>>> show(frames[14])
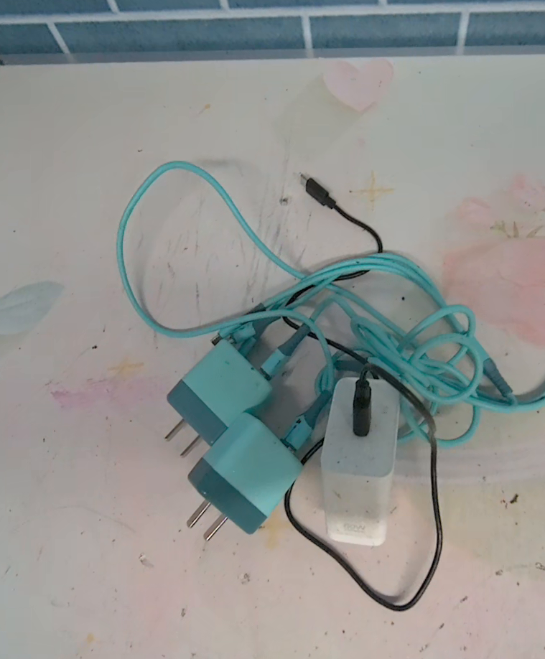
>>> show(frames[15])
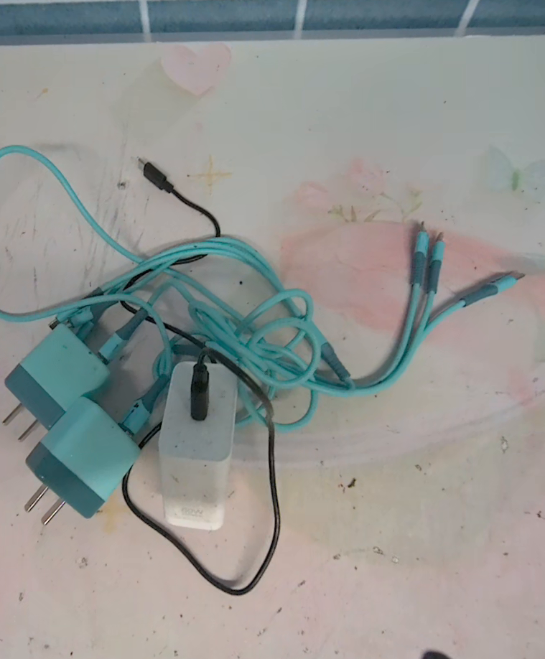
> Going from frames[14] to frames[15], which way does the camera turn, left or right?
right
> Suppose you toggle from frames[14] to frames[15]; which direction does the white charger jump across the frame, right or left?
left
